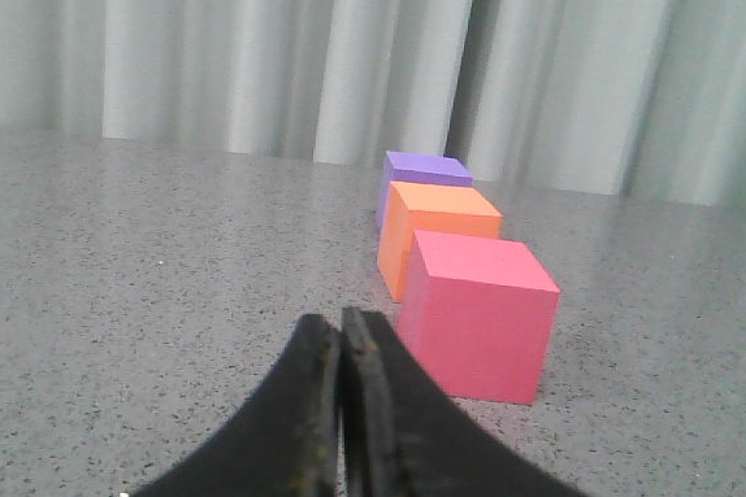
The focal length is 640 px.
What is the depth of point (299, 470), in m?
0.069
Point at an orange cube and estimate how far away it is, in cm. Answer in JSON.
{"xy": [417, 206], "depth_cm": 37.6}
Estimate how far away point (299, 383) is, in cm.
9.2
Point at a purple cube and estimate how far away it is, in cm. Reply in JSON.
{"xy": [403, 166], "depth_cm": 48.3}
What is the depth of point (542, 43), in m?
0.707
